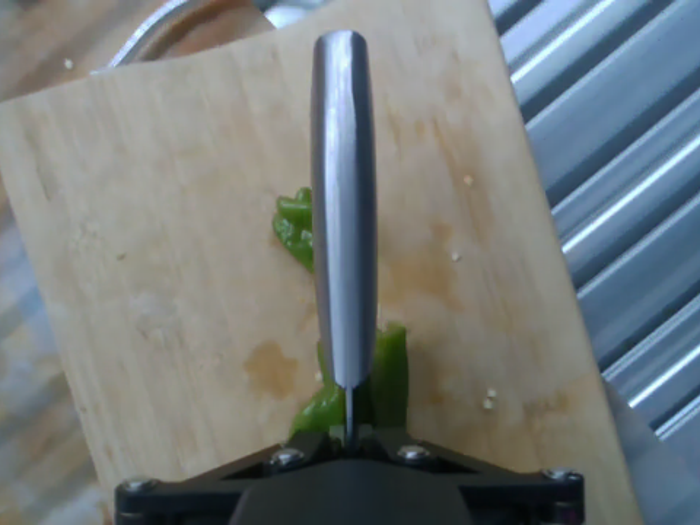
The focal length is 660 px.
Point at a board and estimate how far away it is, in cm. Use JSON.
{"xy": [152, 153], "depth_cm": 30.2}
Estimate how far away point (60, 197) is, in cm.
30.3
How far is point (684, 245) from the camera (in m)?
0.32
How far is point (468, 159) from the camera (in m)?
0.30
